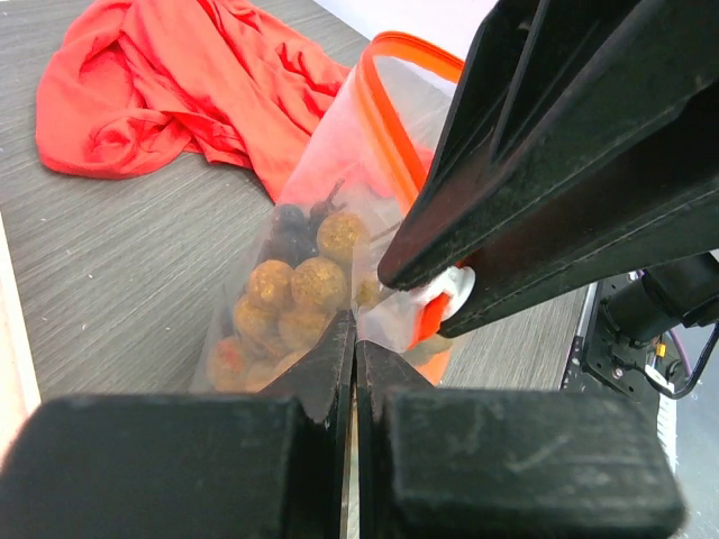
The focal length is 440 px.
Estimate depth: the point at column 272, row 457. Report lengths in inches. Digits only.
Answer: 1.3
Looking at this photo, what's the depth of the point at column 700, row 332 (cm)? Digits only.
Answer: 58.1
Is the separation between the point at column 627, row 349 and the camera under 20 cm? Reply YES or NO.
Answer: NO.
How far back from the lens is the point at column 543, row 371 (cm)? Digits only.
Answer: 43.8
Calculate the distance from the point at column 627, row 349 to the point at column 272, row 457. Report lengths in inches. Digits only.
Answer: 21.8
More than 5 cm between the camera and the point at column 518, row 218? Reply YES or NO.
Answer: YES.
